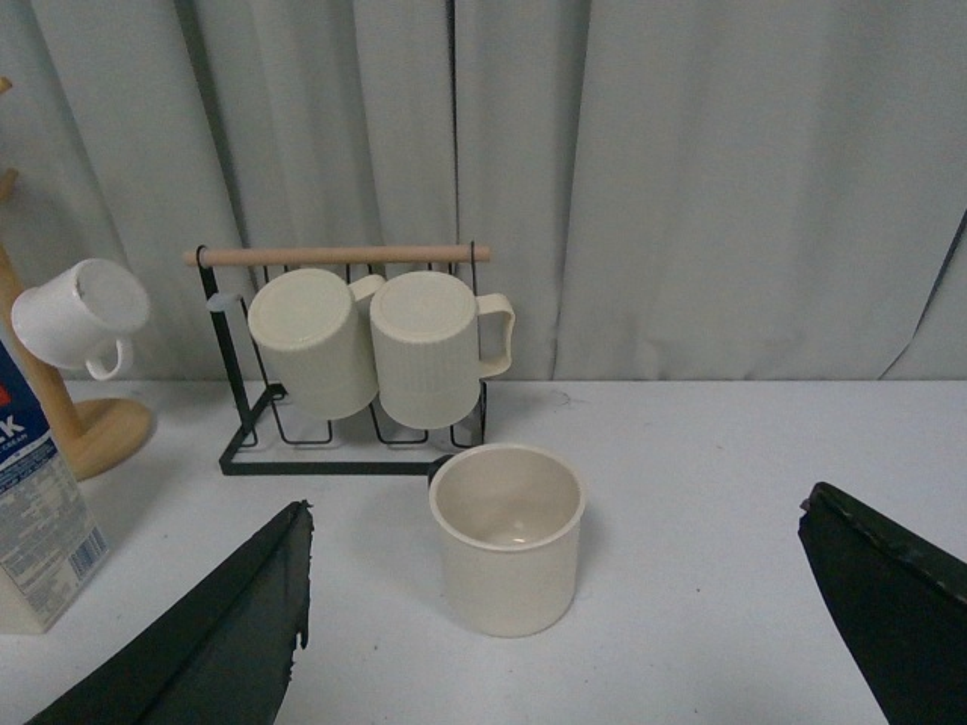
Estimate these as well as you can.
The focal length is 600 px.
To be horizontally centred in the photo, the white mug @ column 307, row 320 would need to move right.
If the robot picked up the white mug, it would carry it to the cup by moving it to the right in the frame.
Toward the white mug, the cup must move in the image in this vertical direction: up.
